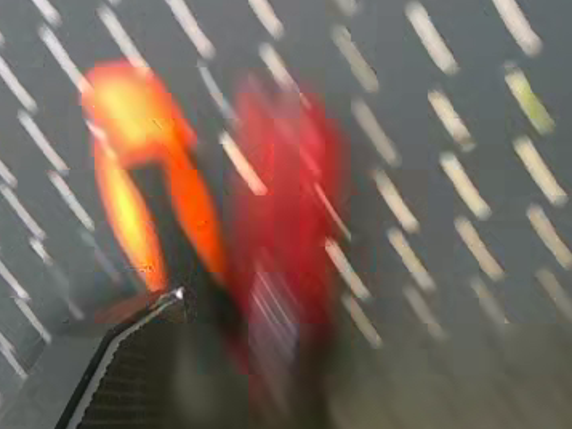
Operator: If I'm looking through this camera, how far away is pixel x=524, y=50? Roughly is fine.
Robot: 16 cm
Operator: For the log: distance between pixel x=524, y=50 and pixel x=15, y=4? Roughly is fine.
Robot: 15 cm
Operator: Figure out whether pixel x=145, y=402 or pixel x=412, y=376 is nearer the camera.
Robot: pixel x=145, y=402
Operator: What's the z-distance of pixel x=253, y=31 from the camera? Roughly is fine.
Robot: 18 cm
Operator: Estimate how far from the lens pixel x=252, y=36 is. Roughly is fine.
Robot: 18 cm
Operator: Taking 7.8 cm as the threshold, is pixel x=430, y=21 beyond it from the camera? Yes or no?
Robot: yes
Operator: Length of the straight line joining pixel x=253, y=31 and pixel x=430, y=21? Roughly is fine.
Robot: 5 cm
